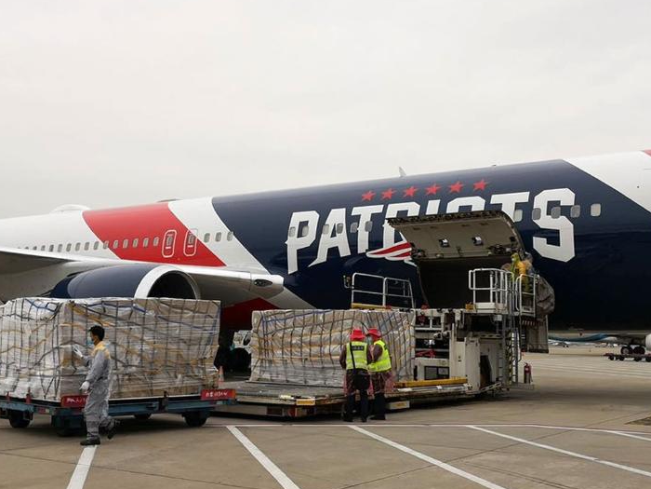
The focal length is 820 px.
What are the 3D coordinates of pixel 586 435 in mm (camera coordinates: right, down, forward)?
(2836, 2074, 8952)

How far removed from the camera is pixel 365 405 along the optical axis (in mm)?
10308

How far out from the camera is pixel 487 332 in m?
13.3

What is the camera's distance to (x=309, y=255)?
1517 cm

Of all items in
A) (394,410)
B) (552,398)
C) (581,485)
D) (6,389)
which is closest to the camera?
(581,485)

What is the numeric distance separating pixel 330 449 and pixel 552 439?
7.98 feet

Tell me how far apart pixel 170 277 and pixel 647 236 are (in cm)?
747

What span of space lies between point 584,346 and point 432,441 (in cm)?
7481

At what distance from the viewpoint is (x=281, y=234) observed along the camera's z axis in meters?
15.7

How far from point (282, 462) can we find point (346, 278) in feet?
25.0

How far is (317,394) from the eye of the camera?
34.9ft

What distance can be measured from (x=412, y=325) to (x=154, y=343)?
450 centimetres

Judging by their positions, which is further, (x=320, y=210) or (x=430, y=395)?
(x=320, y=210)

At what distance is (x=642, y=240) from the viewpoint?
12356 mm

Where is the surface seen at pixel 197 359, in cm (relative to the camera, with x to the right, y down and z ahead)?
(-158, 142, 1006)

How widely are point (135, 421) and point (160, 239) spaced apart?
785cm

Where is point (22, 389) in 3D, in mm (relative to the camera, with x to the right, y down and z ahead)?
(-3438, 1648, 9207)

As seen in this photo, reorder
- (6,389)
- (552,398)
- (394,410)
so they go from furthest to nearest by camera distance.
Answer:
(552,398)
(394,410)
(6,389)

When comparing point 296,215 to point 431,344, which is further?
point 296,215

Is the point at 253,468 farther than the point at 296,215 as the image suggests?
No

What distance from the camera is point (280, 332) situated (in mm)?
12354

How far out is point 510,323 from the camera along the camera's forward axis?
513 inches

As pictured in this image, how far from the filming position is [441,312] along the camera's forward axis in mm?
12799
